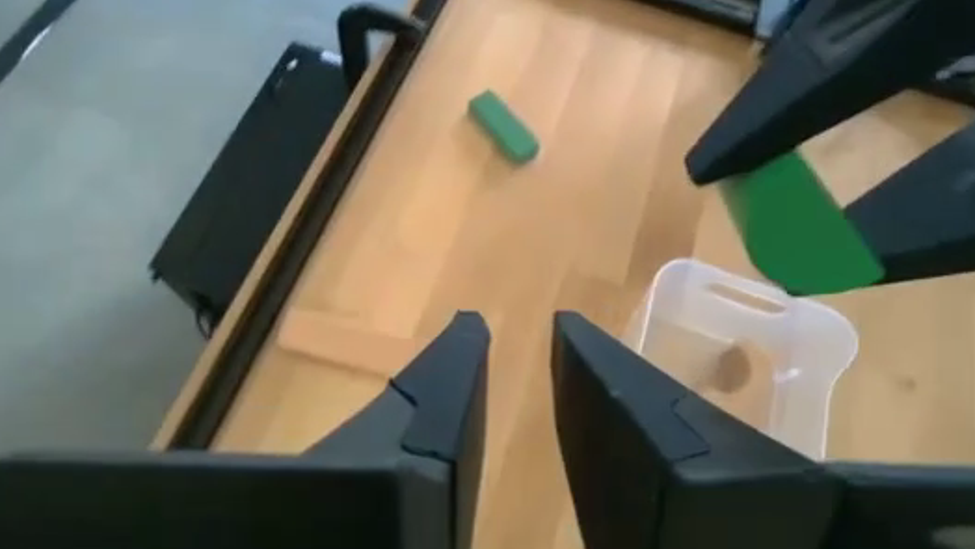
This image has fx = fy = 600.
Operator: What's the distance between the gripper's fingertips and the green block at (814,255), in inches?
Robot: 3.2
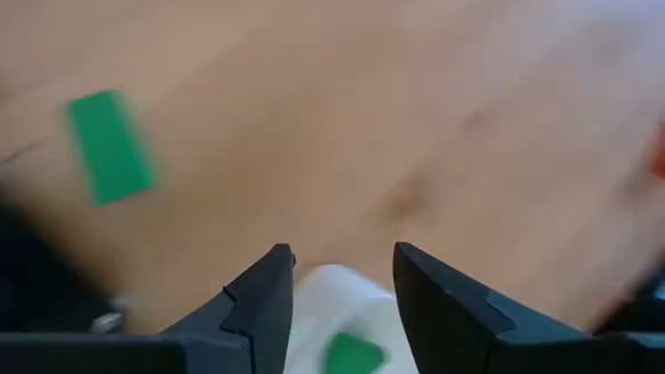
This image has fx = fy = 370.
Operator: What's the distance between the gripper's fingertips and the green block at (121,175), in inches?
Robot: 6.4
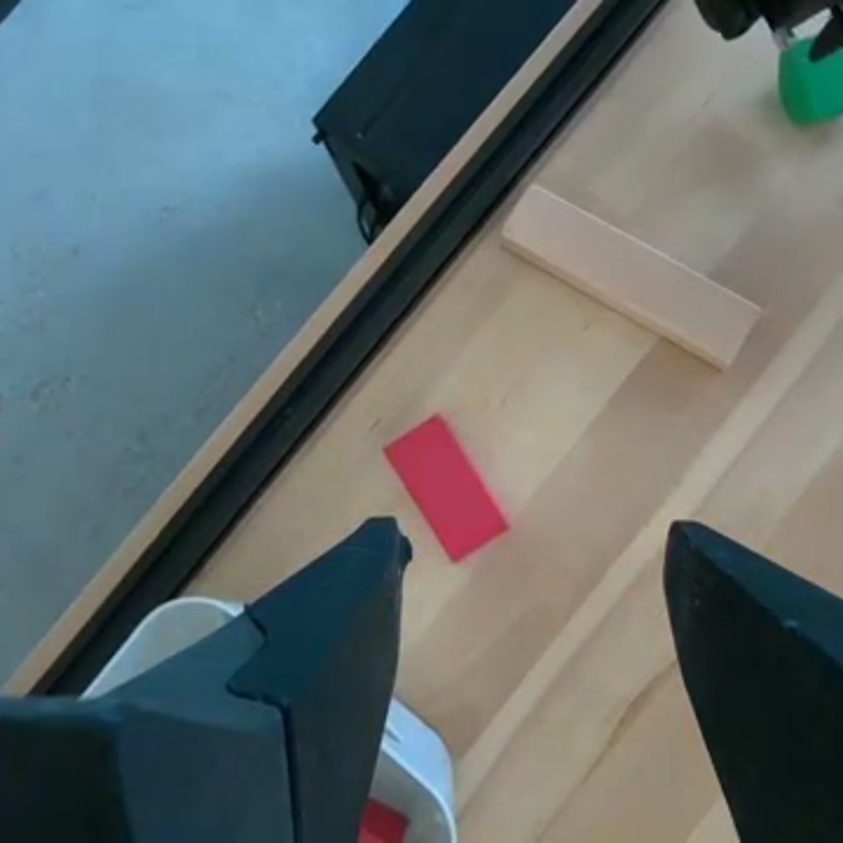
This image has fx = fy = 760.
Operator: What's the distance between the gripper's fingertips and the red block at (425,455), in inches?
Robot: 9.2
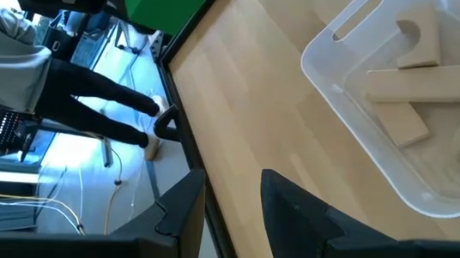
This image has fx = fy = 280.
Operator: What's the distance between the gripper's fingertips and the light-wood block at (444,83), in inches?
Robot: 9.9
